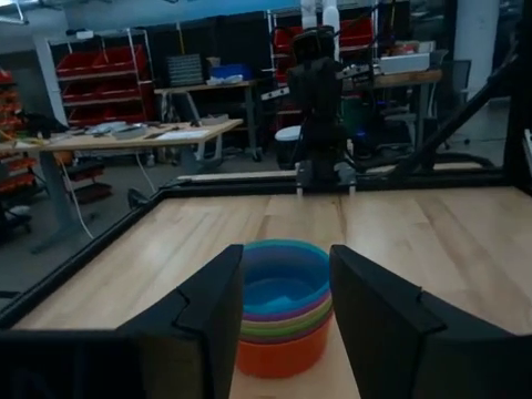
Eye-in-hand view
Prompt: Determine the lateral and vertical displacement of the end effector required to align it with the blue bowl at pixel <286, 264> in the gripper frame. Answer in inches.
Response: Right 1 in, down 5 in

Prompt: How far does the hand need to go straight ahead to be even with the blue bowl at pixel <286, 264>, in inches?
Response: About 9 in

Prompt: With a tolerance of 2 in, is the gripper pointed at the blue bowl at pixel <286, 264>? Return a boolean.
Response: False

